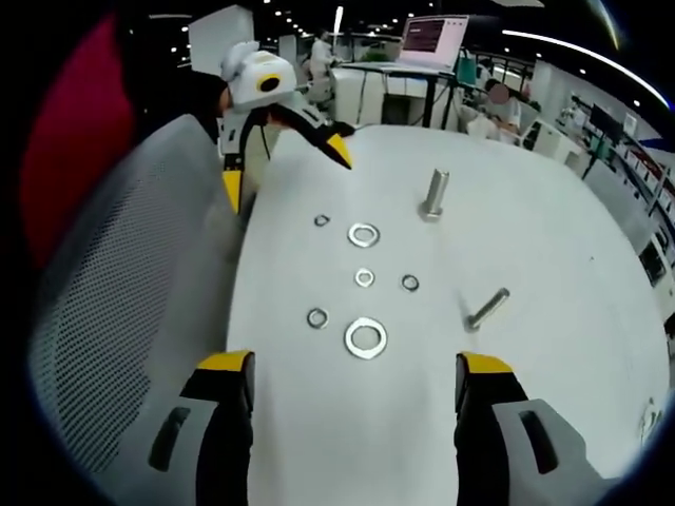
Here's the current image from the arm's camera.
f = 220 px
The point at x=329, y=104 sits 210.5 cm from the camera.
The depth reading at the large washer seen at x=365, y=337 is 17.5 cm.
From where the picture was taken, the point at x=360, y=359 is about 16.3 cm away.
